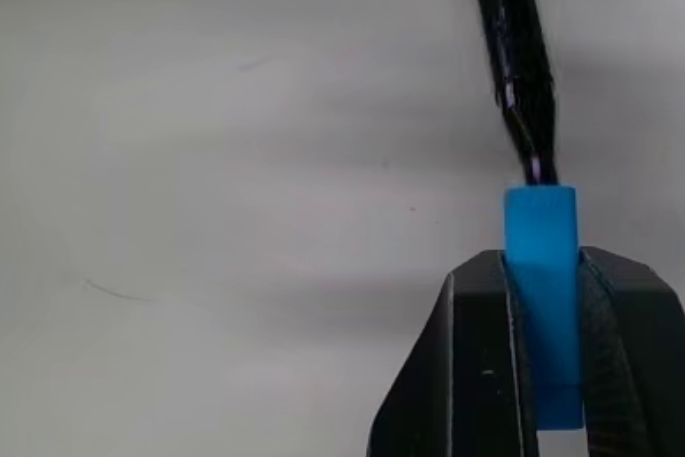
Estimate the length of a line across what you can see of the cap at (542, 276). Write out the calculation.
Physical size ≈ 3.3 cm
Edges: (540, 185), (546, 429)
Size in the image = √((546 - 540)² + (429 - 185)²) = 244 px
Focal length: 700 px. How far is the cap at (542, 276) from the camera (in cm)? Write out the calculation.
Distance = focal length · physical size / size in the image = 700 · 3.3 / 244 = 9.5 cm
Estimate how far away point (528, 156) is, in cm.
10.7
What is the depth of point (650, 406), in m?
0.064
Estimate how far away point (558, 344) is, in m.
0.090
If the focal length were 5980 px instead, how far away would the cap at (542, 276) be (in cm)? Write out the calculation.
Distance = focal length · physical size / size in the image = 5980 · 3.3 / 244 = 80.9 cm
